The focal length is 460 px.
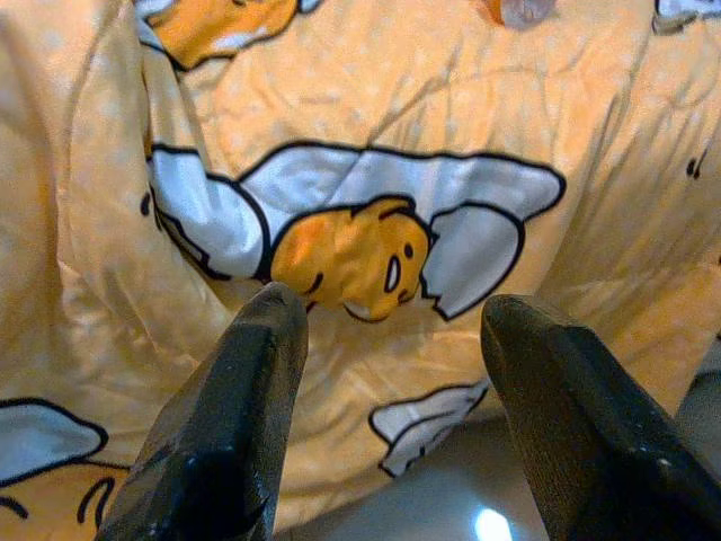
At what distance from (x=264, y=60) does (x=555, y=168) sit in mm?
235

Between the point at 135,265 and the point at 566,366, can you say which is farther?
the point at 135,265

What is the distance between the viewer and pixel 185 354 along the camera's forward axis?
33.6 centimetres

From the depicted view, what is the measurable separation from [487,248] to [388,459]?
24.6cm

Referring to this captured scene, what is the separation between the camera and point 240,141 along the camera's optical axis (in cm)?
32.1

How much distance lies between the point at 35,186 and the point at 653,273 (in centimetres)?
52.5

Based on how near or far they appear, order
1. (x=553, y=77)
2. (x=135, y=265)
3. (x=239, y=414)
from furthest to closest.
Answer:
(x=553, y=77), (x=135, y=265), (x=239, y=414)

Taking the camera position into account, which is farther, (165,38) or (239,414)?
(165,38)

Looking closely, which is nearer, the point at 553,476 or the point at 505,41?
the point at 553,476

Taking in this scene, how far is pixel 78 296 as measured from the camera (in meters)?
0.307

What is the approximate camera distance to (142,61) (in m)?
0.293

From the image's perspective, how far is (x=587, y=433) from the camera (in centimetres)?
6.3

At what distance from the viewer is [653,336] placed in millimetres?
499

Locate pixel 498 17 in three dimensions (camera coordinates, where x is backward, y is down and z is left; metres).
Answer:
(-0.389, -0.213, -0.117)

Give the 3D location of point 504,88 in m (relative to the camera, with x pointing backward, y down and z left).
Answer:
(-0.356, -0.139, -0.112)

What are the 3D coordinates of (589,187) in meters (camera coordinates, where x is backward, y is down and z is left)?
(-0.364, -0.063, -0.182)

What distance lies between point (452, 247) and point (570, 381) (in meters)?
0.299

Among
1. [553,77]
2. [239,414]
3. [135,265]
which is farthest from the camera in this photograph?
[553,77]

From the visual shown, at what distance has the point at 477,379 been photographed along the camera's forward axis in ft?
1.445

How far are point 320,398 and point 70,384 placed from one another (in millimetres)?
199

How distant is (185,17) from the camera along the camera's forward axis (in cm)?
36.2

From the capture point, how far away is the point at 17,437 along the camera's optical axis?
313 millimetres

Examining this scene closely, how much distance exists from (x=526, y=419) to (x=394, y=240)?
272mm
